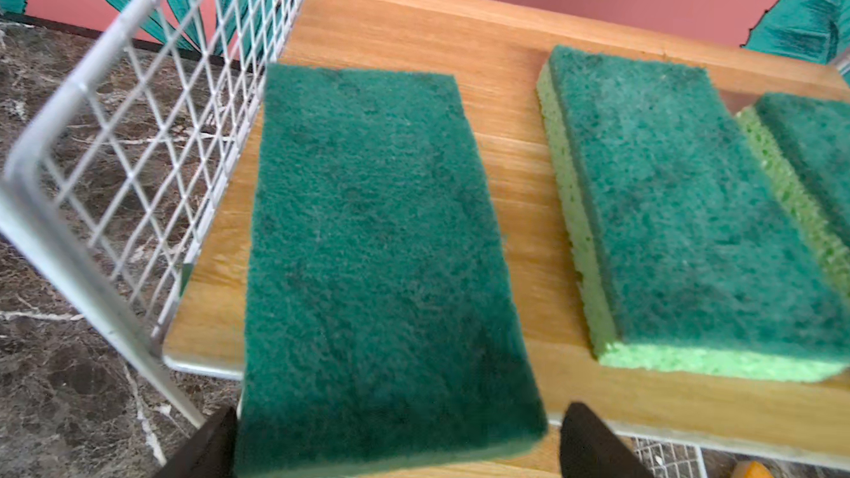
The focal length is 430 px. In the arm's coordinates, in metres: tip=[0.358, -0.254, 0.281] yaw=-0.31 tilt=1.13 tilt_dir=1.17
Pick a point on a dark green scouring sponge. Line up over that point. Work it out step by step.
Dark green scouring sponge: at (390, 371)
Spot straight below the gripper: (392, 430)
Offset right in the image ~ -0.002 m
Offset up in the image ~ 0.010 m
Image right, in the arm's axes = (cos(yaw), sin(yaw)) = (cos(-0.31), sin(-0.31)) = (0.952, -0.305)
Image up, in the arm's axes = (-sin(yaw), cos(yaw)) = (0.305, 0.952)
Move = offset right * image right + offset up * image up = -0.002 * (0.952, -0.305) + 0.010 * (0.305, 0.952) = (0.001, 0.010) m
Goal = tip + move = (0.358, -0.254) + (0.001, 0.010) = (0.359, -0.244) m
Length of the move = sqrt(0.001**2 + 0.010**2) = 0.010 m
Lined up before the move (within 0.02 m)? 0.010 < 0.02, so yes
